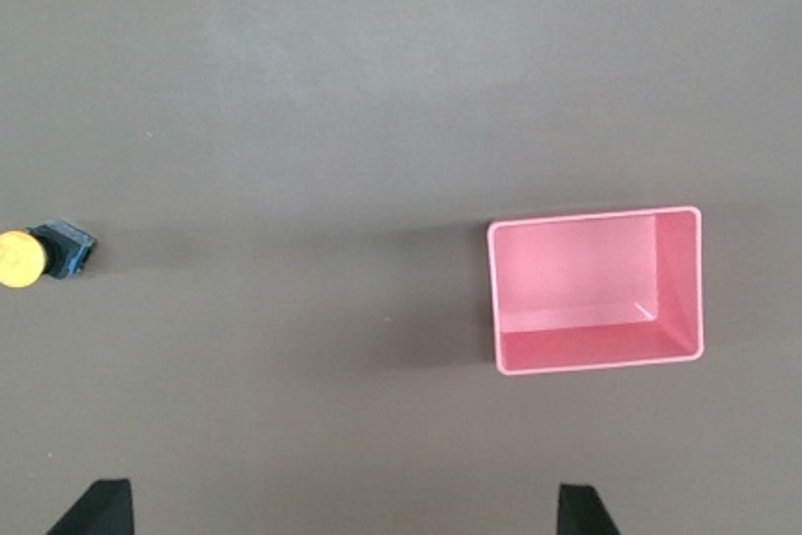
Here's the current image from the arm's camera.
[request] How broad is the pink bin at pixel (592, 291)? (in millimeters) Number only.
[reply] 152
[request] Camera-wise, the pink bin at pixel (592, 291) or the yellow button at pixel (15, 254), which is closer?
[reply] yellow button
